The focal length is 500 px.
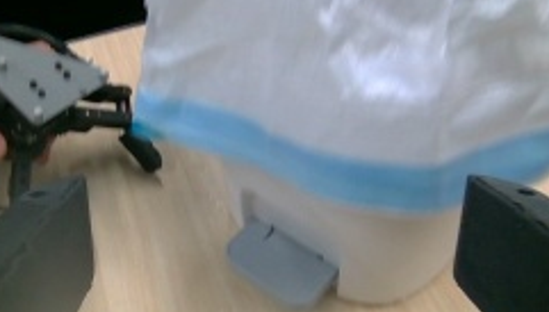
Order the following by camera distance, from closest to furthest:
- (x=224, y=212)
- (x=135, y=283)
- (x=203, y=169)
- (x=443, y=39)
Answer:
(x=443, y=39), (x=135, y=283), (x=224, y=212), (x=203, y=169)

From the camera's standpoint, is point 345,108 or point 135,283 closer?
point 345,108

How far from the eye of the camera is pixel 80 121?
363 millimetres

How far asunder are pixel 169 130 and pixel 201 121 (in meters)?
0.02

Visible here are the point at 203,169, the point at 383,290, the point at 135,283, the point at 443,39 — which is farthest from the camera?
the point at 203,169

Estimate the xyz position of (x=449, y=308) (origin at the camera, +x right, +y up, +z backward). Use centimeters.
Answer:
(11.2, -9.9, -32.6)

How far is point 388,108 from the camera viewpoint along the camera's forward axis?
6.12 inches

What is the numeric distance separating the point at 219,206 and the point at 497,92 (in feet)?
0.85

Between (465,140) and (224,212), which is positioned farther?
(224,212)

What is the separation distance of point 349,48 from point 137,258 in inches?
9.97

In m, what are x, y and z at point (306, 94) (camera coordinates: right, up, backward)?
(0.010, 0.021, -0.171)

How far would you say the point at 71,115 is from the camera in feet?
1.17

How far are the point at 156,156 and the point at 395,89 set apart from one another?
11.31 inches

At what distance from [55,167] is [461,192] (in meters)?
0.35

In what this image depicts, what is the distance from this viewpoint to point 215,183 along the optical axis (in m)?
0.40

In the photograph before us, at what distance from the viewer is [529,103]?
0.525 ft

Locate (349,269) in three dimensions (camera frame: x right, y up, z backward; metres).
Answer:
(0.045, -0.069, -0.302)

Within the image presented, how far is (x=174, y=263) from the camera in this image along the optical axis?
0.35 meters

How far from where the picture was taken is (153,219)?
1.230ft

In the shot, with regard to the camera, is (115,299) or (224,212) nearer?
(115,299)

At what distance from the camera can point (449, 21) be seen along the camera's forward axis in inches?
5.79

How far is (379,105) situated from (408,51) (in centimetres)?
1.8

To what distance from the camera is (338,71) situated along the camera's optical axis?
160 mm
